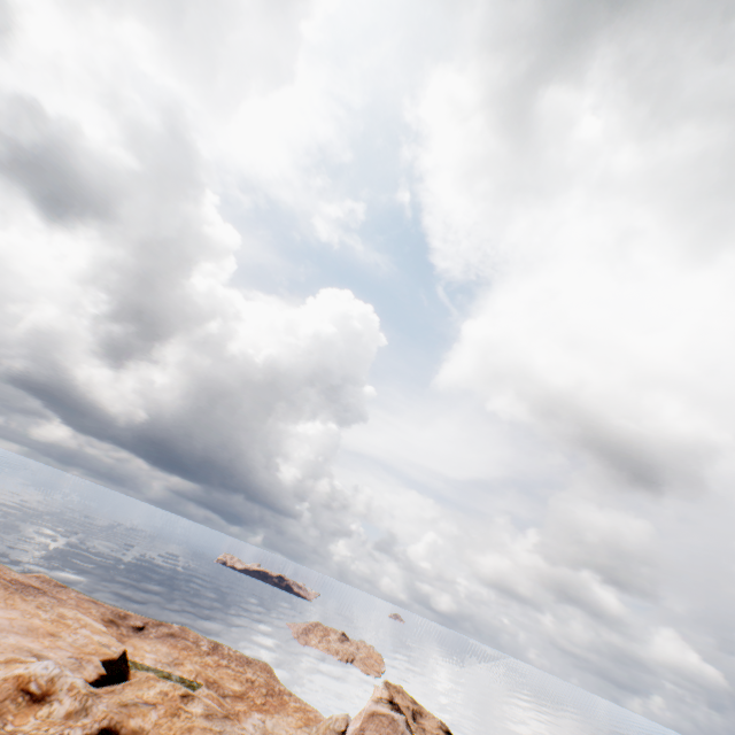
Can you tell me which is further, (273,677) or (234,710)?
(273,677)

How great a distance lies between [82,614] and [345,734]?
26.3 metres

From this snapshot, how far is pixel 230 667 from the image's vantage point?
40281 millimetres

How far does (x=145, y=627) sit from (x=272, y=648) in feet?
170

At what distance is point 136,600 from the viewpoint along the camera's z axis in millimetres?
72875

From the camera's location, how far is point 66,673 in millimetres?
19656

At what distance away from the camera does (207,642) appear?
42.3 m

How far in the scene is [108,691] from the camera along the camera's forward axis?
71.6ft

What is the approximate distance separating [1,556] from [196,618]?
37.0 metres

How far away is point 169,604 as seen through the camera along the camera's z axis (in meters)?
78.5

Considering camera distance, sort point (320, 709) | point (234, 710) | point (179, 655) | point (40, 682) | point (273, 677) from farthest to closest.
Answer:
point (320, 709) > point (273, 677) > point (179, 655) > point (234, 710) > point (40, 682)

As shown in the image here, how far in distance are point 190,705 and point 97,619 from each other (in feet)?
54.9

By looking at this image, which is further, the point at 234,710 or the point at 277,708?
the point at 277,708

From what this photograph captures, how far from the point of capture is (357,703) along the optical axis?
68.2 m

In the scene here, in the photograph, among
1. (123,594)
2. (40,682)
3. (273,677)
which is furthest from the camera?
(123,594)

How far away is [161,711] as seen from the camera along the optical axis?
68.1ft

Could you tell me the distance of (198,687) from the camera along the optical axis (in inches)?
1344

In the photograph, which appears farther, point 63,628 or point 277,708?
point 277,708

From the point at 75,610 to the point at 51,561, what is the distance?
61.2 metres

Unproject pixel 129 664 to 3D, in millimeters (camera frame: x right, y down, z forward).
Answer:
(-18491, 23035, 28516)

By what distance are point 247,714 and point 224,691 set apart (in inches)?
140

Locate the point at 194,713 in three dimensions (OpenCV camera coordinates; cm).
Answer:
(-1035, 2074, 2202)

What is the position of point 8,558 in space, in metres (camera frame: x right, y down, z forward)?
(-64.76, 34.50, 66.31)
